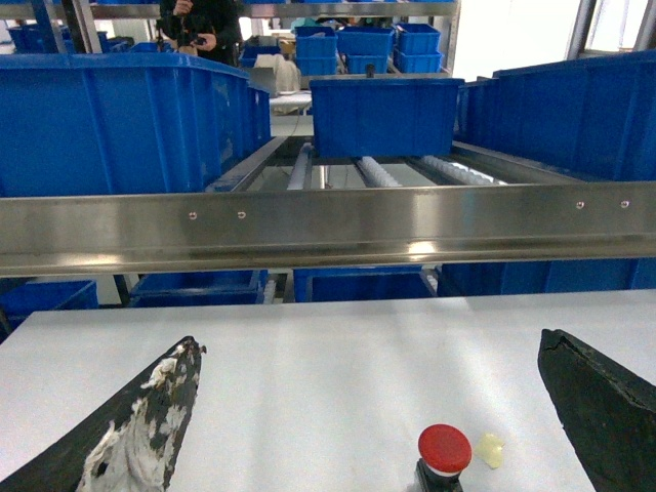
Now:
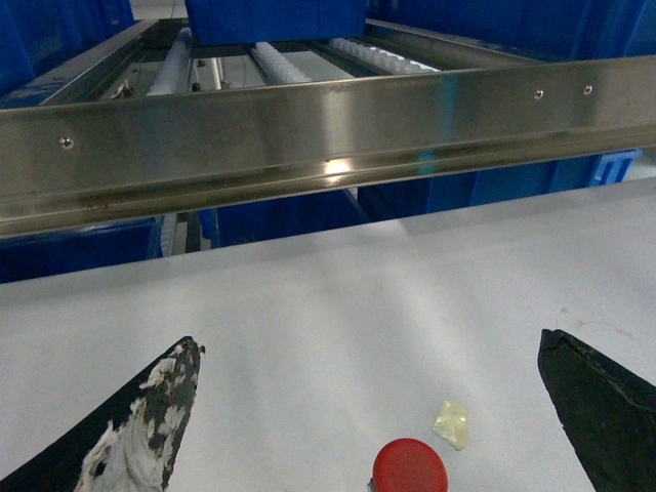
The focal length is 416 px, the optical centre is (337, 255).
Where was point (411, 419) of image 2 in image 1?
hidden
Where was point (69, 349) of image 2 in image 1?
[209, 355]
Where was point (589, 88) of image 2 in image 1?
[626, 203]
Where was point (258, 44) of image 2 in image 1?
[364, 158]
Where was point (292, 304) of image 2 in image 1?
[371, 348]
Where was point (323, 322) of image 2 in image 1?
[393, 363]
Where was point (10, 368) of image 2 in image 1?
hidden
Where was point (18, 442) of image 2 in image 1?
hidden
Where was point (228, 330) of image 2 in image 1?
[320, 359]
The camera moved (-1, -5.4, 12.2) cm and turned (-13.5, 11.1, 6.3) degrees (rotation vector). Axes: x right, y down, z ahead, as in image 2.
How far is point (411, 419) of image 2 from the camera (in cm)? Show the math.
In image 1: hidden, so can't triangulate
Depth ~ 31.0 cm
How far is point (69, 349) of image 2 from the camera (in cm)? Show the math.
In image 1: (209, 355)
Lens distortion: small
Without the rotation = (209, 355) rotated by (13.5, -11.1, -6.3) degrees = (127, 277)
Disparity in y = 277 - 349 = -72 px
Pixels from centre = 277 - 255 = 22 px
Depth = (focal length * move down - pixels from centre * move ahead) / disparity = (416 * (-5.4) - 22 * 12.2) / (-72) = (-2246.4 - 268.4) / (-72) = -2514.8 / (-72) = 34.9 cm
